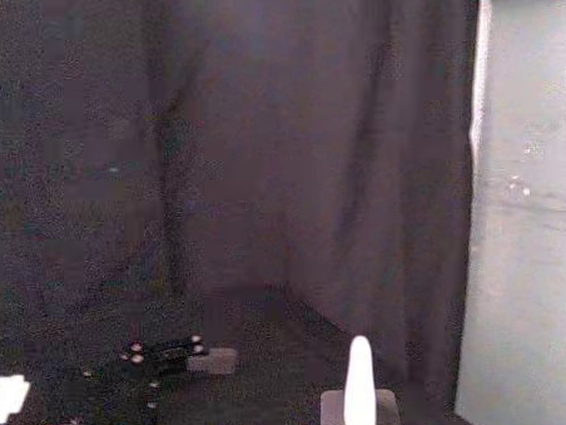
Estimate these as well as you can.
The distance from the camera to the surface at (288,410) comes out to 50 cm.
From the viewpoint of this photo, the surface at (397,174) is 81 cm away.
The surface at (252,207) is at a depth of 80 cm.
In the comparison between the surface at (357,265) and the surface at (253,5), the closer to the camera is the surface at (253,5).
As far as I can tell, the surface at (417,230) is 82 cm from the camera.
